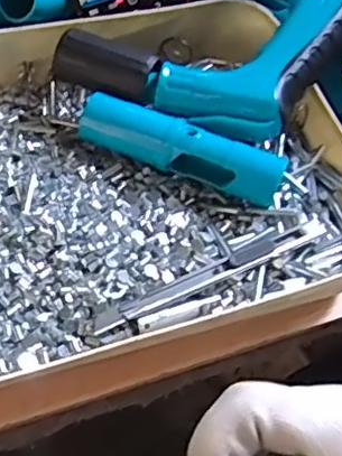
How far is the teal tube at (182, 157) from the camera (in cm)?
36.5
